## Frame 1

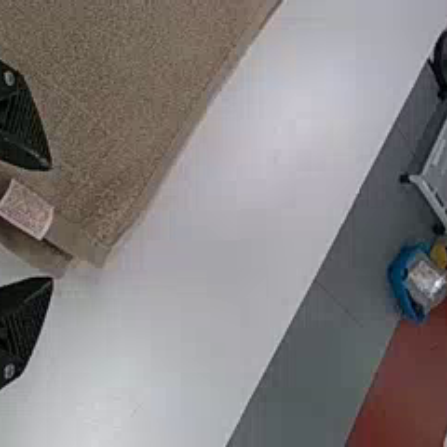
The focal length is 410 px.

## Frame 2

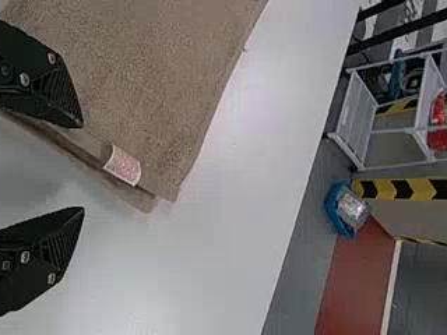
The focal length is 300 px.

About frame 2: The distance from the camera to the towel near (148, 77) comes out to 25 centimeters.
